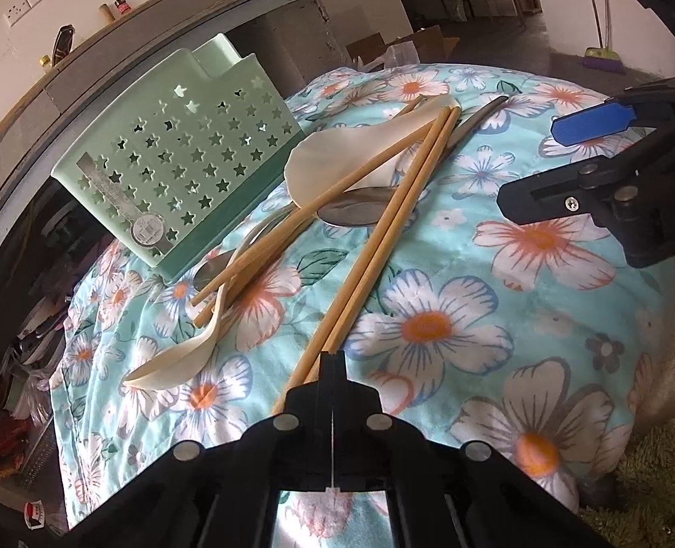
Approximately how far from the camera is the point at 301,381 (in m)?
0.133

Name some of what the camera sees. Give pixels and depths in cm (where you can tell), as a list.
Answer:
- floral cloth (485,316): 11.6 cm
- green rug (664,495)

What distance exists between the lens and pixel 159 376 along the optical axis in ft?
0.461

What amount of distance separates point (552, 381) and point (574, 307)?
33 mm

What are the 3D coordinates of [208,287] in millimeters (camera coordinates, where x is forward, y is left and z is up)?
(177, 77, -7)

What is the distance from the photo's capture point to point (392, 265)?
15.6 cm

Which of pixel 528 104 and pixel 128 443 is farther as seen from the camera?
pixel 528 104

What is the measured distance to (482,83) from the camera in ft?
0.739

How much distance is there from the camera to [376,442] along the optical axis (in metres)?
0.074

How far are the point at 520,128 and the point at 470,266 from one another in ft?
0.397

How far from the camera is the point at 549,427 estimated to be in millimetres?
76

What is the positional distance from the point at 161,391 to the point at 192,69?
21.9 cm

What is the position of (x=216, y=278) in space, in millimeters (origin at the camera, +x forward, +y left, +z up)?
(177, 71, -2)

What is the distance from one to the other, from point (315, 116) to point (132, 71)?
32.1 cm

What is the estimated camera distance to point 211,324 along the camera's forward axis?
0.563 feet

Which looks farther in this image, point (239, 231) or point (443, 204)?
point (239, 231)

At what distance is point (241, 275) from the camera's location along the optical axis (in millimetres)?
187
